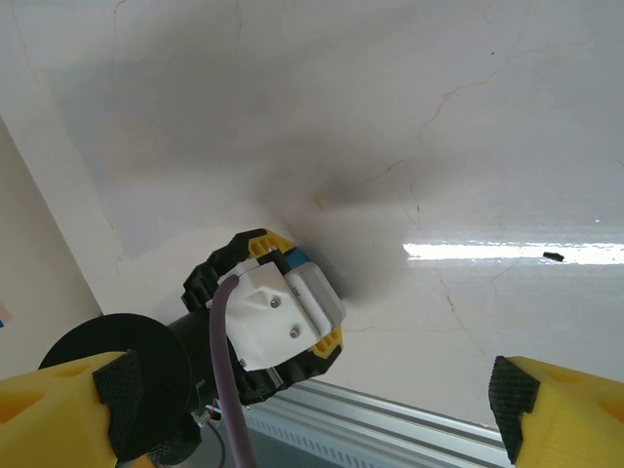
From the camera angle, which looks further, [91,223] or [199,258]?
[91,223]

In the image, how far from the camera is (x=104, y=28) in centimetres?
37.4

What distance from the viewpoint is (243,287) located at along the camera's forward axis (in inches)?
8.63

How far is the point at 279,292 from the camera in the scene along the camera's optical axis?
8.31 inches

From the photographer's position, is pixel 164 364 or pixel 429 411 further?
pixel 429 411

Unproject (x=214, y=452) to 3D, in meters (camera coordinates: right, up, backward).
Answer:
(-0.164, -0.378, -0.656)

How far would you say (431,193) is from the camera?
25.5cm

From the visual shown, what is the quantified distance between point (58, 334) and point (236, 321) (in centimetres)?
68.9

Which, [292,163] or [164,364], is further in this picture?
[292,163]

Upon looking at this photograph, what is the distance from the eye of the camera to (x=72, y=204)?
0.597 metres

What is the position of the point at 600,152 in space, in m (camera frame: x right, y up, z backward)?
(0.149, 0.042, -0.194)

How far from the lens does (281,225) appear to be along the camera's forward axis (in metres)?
0.350

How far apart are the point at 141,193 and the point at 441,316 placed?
1.207ft

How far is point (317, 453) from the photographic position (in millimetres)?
491

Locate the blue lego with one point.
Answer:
(297, 257)

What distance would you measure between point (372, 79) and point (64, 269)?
742mm

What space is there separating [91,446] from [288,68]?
0.260 m

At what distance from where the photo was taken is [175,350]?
166mm
